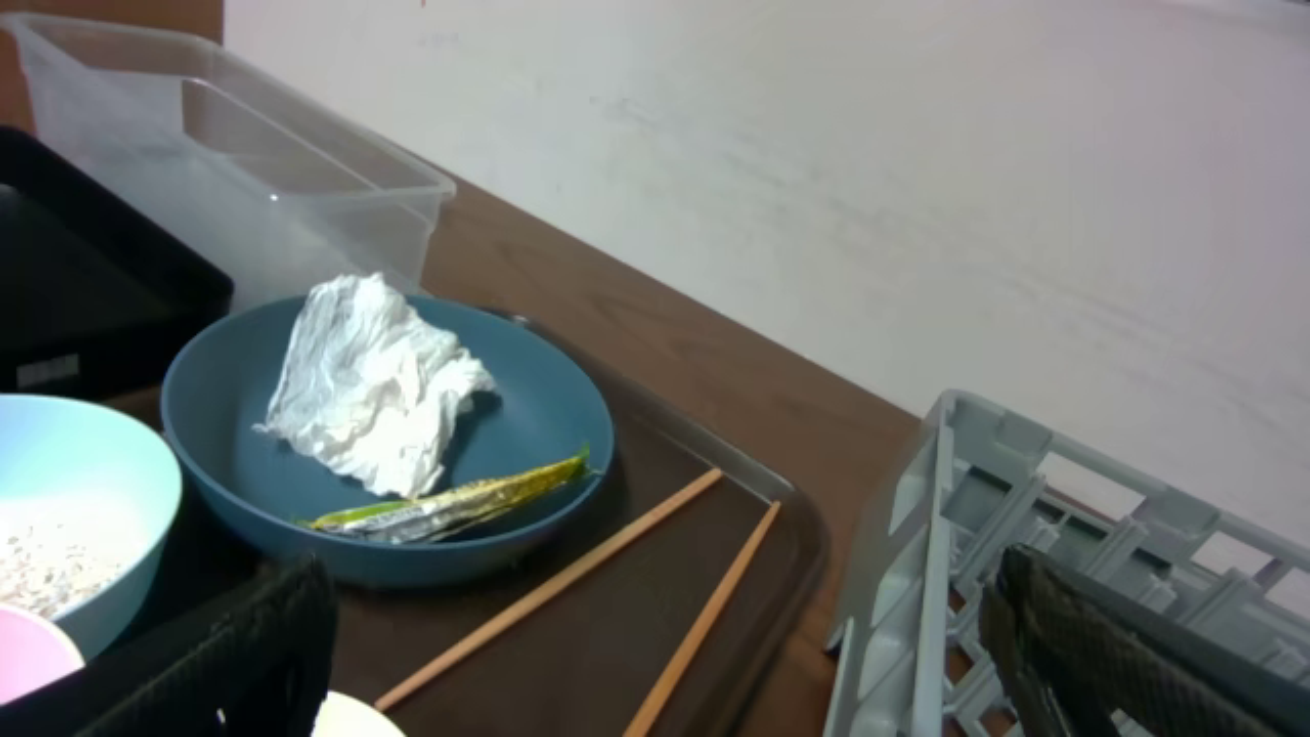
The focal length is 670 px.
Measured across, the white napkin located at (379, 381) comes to 10 centimetres.
